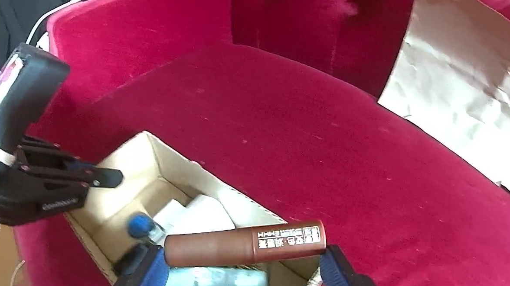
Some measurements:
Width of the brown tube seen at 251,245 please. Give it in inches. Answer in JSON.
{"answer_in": 0.6}
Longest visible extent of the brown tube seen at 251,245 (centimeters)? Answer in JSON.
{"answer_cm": 6.6}
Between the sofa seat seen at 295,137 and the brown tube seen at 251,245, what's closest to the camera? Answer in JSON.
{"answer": "brown tube"}
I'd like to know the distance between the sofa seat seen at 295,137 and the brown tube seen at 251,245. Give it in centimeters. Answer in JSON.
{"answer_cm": 24.7}
